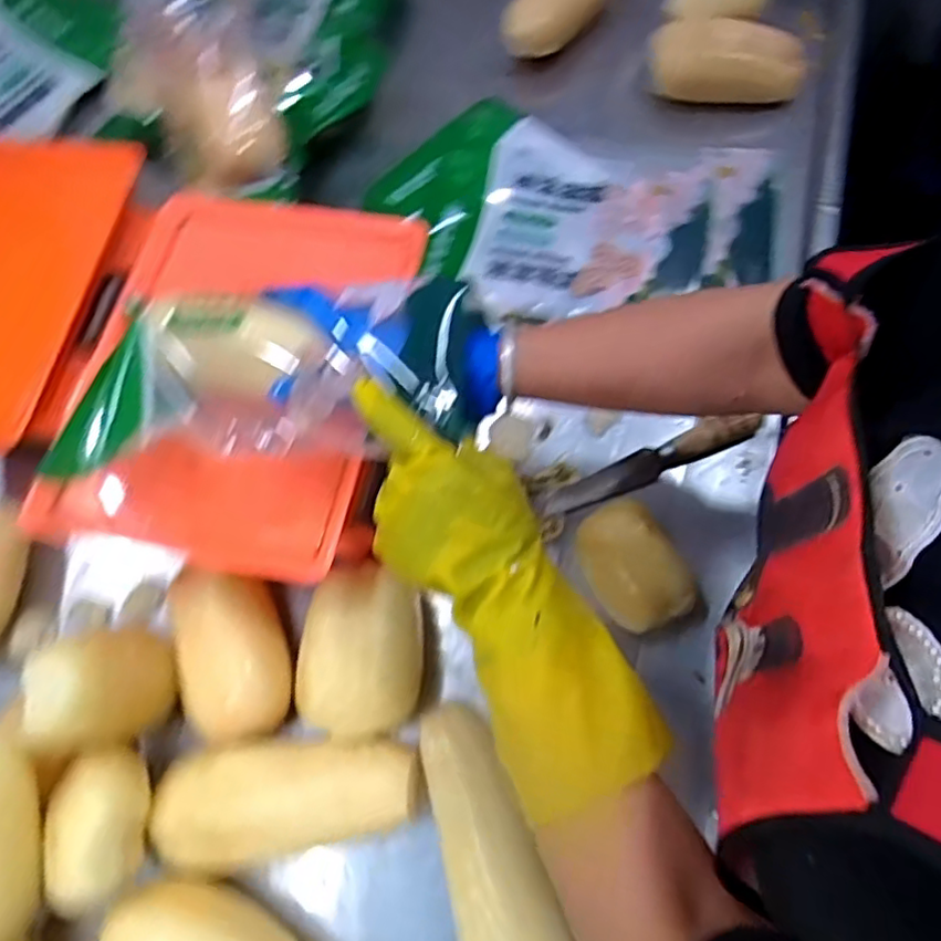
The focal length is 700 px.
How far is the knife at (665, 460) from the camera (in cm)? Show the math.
Edge pixels: (543, 515), (760, 416)
Physical size across the view ≈ 20.7 cm
Apparent size = √((760 − 543)² + (515 − 416)²) = 239 px
Depth = focal length × physical size ÷ apparent size = 700 × 20.7 ÷ 239 = 60.6 cm
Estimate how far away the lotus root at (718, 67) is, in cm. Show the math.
Edge pixels: (649, 61), (807, 61)
Physical size across the view ≈ 16.7 cm
Apparent size = 807 − 649 = 158 px
Depth = focal length × physical size ÷ apparent size = 700 × 16.7 ÷ 158 = 74.0 cm
